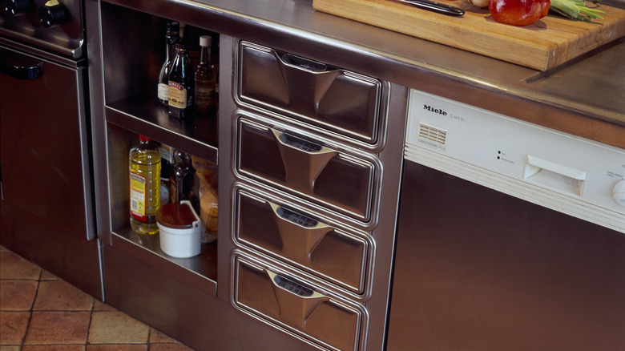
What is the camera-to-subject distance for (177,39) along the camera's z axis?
187cm

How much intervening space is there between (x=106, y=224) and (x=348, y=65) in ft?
3.29

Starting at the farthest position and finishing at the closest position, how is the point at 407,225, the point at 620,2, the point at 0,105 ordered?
the point at 0,105 → the point at 620,2 → the point at 407,225

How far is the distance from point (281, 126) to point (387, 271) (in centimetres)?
39

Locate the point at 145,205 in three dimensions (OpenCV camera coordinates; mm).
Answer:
(-472, 85, 2021)

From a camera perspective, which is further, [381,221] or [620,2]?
[620,2]

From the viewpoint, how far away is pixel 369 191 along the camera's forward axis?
150 centimetres

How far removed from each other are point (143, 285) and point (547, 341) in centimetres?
120

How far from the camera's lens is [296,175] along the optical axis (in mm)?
1604

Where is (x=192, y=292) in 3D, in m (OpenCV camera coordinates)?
(-0.33, 0.33, 1.99)

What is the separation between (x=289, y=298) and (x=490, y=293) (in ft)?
1.71

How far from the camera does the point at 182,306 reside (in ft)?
6.70

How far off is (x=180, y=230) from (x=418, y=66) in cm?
89

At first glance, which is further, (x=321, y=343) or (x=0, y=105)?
(x=0, y=105)

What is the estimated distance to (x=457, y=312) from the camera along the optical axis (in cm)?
147

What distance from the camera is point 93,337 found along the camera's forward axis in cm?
209

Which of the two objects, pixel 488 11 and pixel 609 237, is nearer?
pixel 609 237

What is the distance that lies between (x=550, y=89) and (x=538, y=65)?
99mm

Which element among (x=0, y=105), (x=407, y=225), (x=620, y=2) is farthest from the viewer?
(x=0, y=105)

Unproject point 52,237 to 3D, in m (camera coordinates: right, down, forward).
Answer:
(-0.82, 0.20, 2.27)

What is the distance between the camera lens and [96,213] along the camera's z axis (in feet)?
6.86

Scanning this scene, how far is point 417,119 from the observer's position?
139cm

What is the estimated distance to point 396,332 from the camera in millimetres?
1594
